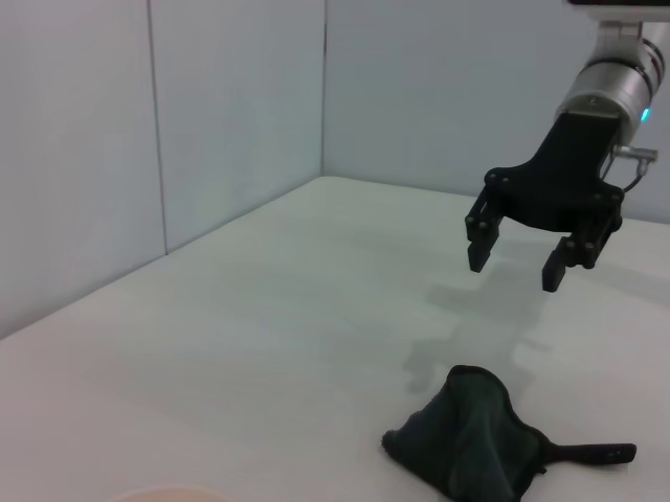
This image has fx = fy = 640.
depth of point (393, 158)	95.8 cm
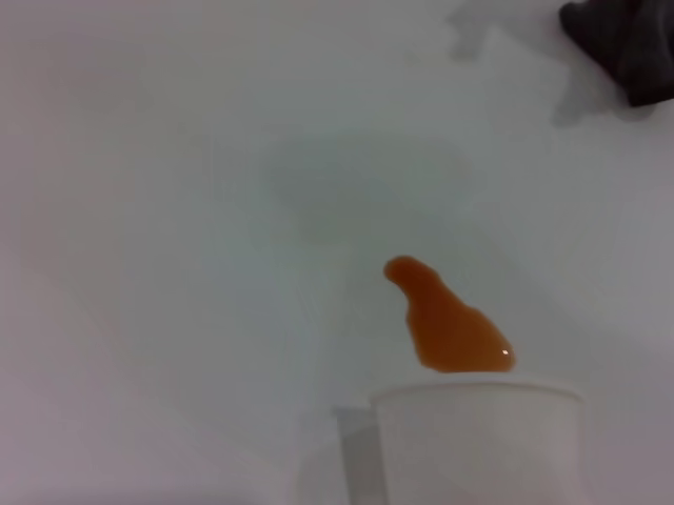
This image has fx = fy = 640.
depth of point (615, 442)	27.3 cm
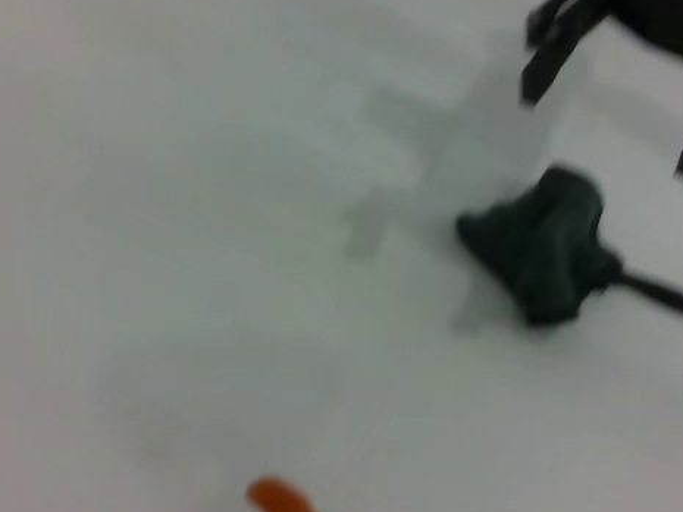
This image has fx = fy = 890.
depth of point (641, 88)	72.0 cm
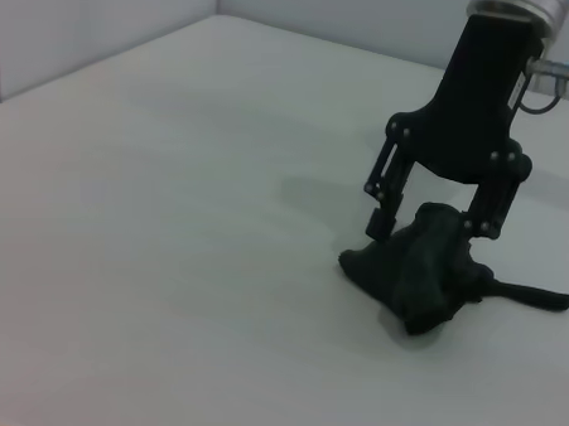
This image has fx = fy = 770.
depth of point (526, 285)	50.2 cm
